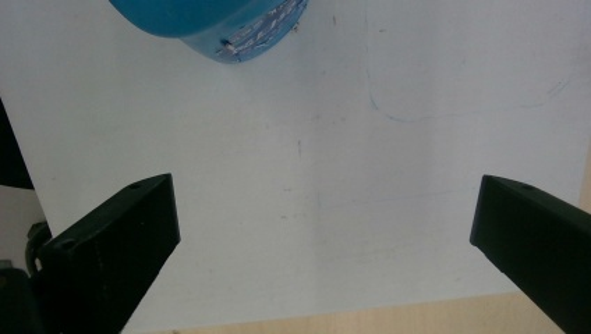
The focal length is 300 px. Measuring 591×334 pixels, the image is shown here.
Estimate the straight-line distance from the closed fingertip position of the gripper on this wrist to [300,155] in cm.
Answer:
15.6

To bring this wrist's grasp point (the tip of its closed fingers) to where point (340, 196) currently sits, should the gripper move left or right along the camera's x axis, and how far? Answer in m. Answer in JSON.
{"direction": "right", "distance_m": 0.033}

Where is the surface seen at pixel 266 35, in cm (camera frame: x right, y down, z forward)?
(-1.7, -7.9, 18.2)

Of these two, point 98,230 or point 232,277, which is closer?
point 98,230

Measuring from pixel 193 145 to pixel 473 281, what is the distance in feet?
1.018

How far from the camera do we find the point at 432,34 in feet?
0.797

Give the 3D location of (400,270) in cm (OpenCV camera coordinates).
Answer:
(10.7, 10.6, 30.6)

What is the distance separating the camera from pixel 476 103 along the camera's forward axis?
260 millimetres

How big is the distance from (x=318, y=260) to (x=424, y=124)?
162 mm

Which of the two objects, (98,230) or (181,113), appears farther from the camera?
(181,113)

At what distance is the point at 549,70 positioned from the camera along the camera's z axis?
254 millimetres

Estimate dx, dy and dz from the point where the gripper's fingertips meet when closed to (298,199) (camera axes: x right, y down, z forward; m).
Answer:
(-0.005, 0.024, 0.167)

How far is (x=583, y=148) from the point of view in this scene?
275mm

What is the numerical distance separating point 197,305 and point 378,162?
230 millimetres

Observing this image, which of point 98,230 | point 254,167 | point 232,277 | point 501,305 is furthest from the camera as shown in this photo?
point 501,305

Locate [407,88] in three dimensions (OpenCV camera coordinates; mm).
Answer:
(95, -66, 255)

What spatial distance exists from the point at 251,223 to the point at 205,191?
0.052 m

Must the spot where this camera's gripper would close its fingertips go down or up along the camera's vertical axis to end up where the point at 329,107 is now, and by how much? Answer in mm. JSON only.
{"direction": "up", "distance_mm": 56}

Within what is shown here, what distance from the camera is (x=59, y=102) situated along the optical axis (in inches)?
9.71

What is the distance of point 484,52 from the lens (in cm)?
24.8

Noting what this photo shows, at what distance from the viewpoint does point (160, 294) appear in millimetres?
302

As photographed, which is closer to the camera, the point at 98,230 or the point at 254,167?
the point at 98,230

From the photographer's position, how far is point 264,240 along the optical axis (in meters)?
0.290

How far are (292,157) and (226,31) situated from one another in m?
0.156

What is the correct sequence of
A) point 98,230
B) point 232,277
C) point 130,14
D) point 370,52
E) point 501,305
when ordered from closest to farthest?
point 98,230, point 130,14, point 370,52, point 232,277, point 501,305

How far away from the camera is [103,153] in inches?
10.24

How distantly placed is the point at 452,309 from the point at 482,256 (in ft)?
0.225
